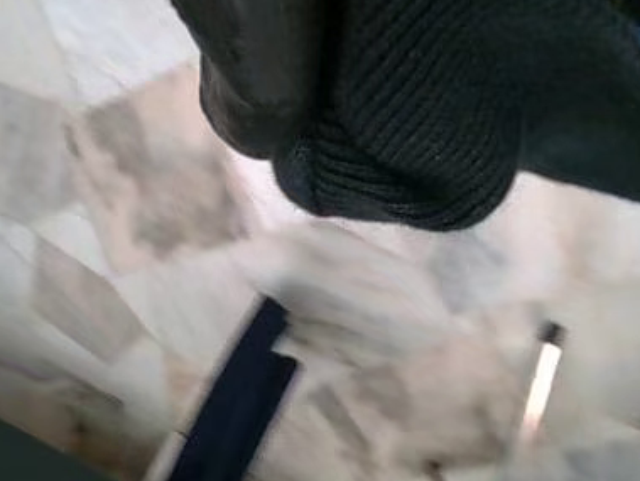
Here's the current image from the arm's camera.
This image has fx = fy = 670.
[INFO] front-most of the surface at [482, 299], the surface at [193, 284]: The surface at [482, 299].
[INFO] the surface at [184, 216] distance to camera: 109 centimeters.
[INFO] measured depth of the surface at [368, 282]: 107 centimeters.
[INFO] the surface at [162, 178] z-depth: 106 centimeters.
